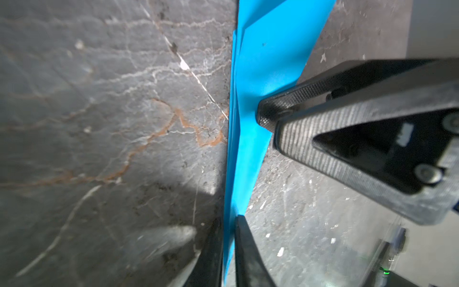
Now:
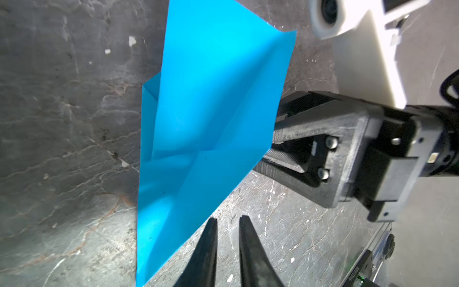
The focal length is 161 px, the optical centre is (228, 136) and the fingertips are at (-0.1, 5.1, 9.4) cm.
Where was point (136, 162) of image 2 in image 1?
[198, 68]
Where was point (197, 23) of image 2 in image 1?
out of view
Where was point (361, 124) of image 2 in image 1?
out of view
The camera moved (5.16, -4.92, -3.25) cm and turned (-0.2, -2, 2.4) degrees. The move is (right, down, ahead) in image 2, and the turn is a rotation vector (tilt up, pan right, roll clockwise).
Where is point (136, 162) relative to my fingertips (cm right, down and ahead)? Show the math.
In image 1: (198, 68)
Lens distortion: small
Without the rotation = (198, 68) rotated by (0.2, 2, -2.4) degrees = (201, 69)
Disparity in y = 69 - 162 = -93 px
Pixels from centre = 69 - 136 = -67 px
Depth = (focal length · move down - pixels from centre · move ahead) / disparity = (161 · (-4.92) - (-67) · (-3.25)) / (-93) = (-792.12 - 217.75) / (-93) = -1009.87 / (-93) = 10.9 cm
Right of the camera = (x - centre x) · depth / focal length = (136 - 228) · 10.9 / 161 = -6.2 cm
Down from the camera = (y - centre y) · depth / focal length = (162 - 136) · 10.9 / 161 = 1.8 cm
From the fingertips = (right, down, depth) - fingertips = (-6.2, 1.8, 10.9) - (-0.1, 5.1, 9.4) = (-6.1, -3.3, 1.5) cm
Between the fingers? no
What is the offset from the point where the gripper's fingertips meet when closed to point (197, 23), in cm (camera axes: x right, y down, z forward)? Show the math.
In image 1: out of view, so can't triangulate
Depth ≈ 10.0 cm
Right of the camera ≈ -2.0 cm
Down from the camera ≈ -6.6 cm
From the fingertips = (right, down, depth) - fingertips = (-2.0, -6.6, 10.0) - (-0.1, 5.1, 9.4) = (-1.9, -11.7, 0.6) cm
Between the fingers? no
